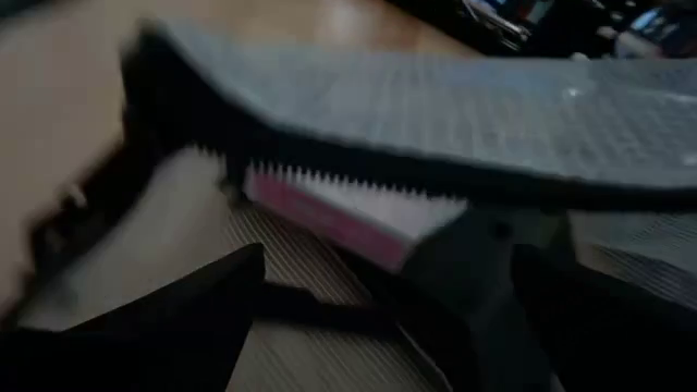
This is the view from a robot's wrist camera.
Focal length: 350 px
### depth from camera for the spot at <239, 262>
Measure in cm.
I'd say 8.9 centimetres.

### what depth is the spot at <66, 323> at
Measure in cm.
Depth: 10.6 centimetres.

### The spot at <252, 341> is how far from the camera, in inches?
Close to 4.8 inches.

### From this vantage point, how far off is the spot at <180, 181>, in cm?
Its depth is about 15.0 centimetres.

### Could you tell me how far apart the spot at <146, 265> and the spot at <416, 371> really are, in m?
I get 0.110 metres.

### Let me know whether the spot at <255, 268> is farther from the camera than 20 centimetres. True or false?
false

